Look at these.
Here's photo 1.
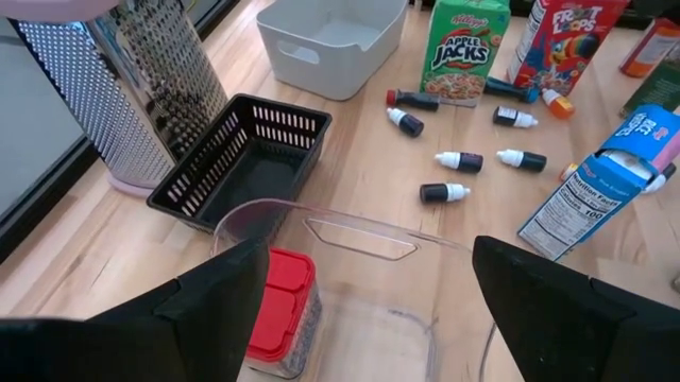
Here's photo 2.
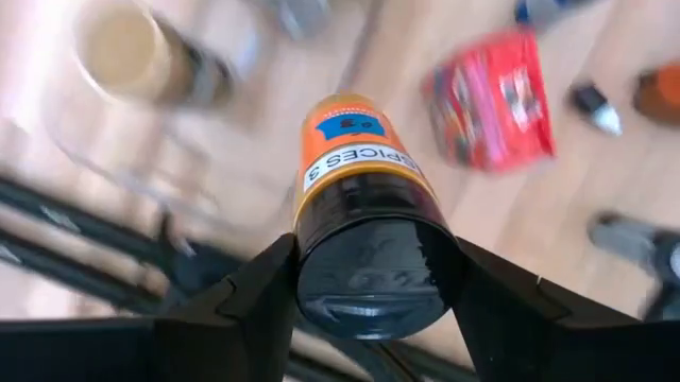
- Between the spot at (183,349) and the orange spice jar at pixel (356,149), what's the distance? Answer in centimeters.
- ~7.7 cm
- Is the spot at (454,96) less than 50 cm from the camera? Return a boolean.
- True
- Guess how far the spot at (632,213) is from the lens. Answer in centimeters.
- Looks like 30.9 cm.
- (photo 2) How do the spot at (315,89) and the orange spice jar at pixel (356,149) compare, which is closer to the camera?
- That's the orange spice jar at pixel (356,149).
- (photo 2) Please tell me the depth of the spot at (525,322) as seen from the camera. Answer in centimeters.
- Looks like 6.5 cm.
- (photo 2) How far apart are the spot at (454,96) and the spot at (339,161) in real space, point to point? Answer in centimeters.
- Roughly 14.6 cm in a straight line.
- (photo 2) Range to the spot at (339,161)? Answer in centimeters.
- Close to 10.3 cm.
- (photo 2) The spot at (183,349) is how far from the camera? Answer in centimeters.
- The spot at (183,349) sits about 4.2 cm away.
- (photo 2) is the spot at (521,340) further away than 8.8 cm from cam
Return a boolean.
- False
